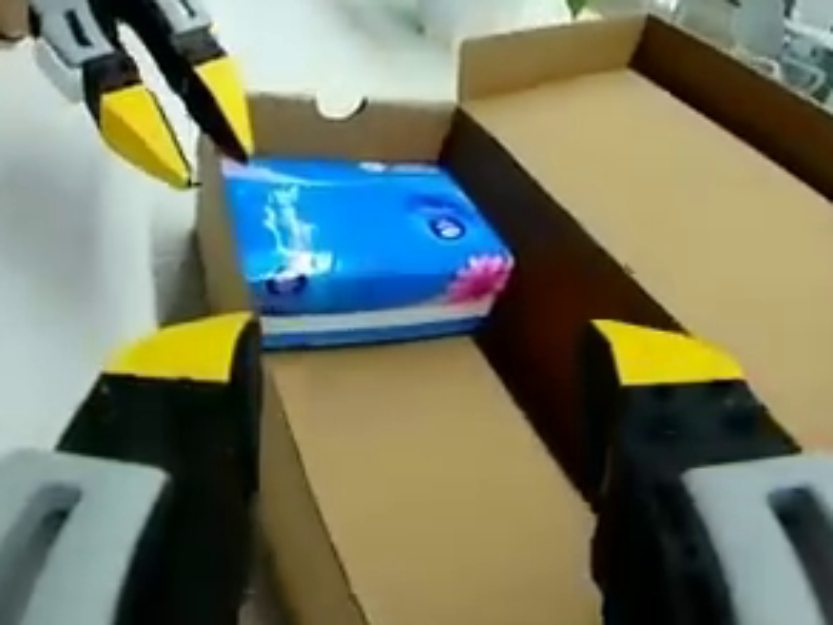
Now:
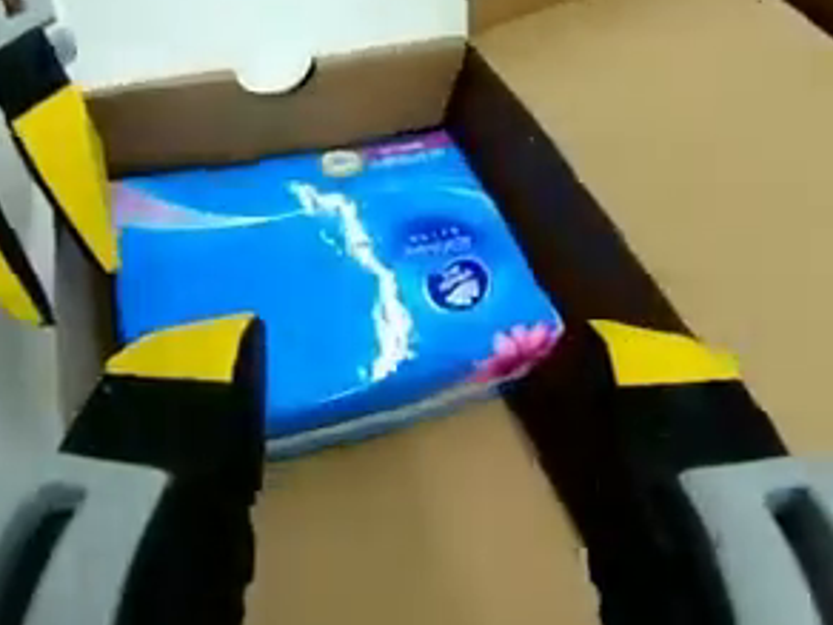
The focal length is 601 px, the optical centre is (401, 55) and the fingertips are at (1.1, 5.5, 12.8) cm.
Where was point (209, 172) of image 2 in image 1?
[282, 160]
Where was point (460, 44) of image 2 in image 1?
[452, 107]
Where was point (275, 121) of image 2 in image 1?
[331, 138]
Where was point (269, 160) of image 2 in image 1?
[322, 160]
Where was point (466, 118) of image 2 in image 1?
[454, 156]
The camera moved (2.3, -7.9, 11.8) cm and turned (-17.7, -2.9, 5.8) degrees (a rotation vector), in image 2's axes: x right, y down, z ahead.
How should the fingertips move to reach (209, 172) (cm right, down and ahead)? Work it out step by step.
Match in image 1: (282, 160)
Lens distortion: small
Without the rotation = (282, 160) rotated by (17.7, 2.9, -5.8) degrees = (316, -17)
Shift in y = -17 - 172 = -189 px
Pixels from centre = -17 - 55 = -72 px
Depth = (focal length × move down - pixels from centre × move ahead) / shift = (601 × (-7.9) - (-72) × 11.8) / (-189) = (-4747.9 - (-849.6)) / (-189) = -3898.3 / (-189) = 20.6 cm
Right of the camera ≈ -6.9 cm
Down from the camera ≈ 4.2 cm
From the fingertips = (right, down, depth) - fingertips = (-6.9, 4.2, 20.6) - (1.1, 5.5, 12.8) = (-8.0, -1.3, 7.8) cm
Between the fingers? no
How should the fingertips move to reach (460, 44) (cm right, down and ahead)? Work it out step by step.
Match in image 1: (452, 107)
Lens distortion: small
Without the rotation = (452, 107) rotated by (17.7, 2.9, -5.8) degrees = (480, -88)
Shift in y = -88 - 44 = -132 px
Pixels from centre = -88 - 55 = -143 px
Depth = (focal length × move down - pixels from centre × move ahead) / shift = (601 × (-7.9) - (-143) × 11.8) / (-132) = (-4747.9 - (-1687.4)) / (-132) = -3060.5 / (-132) = 23.2 cm
Right of the camera = (x - centre x) × depth / focal length = (460 - 401) × 23.2 / 601 = 2.3 cm
Down from the camera = (y - centre y) × depth / focal length = (44 - 55) × 23.2 / 601 = -0.4 cm
From the fingertips = (right, down, depth) - fingertips = (2.3, -0.4, 23.2) - (1.1, 5.5, 12.8) = (1.2, -5.9, 10.4) cm
Between the fingers? no
